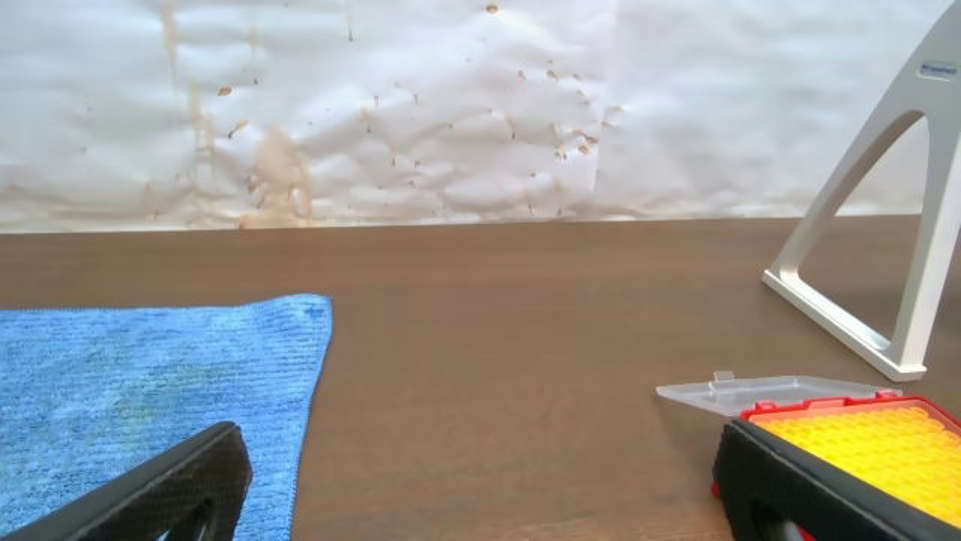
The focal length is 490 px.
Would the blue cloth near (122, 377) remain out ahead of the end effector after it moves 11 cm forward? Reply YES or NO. YES.
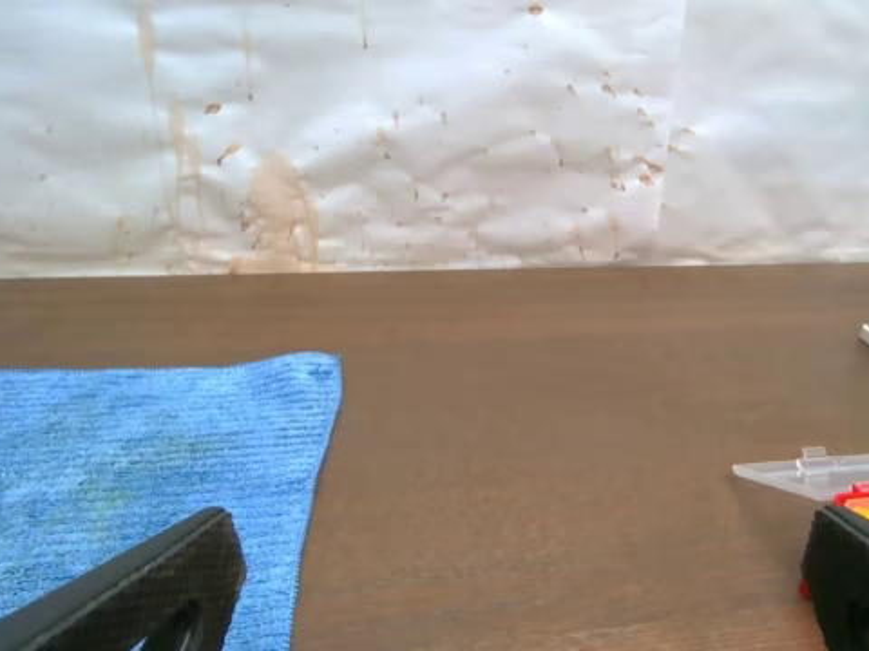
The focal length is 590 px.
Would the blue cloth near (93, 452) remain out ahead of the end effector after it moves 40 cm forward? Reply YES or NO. NO.
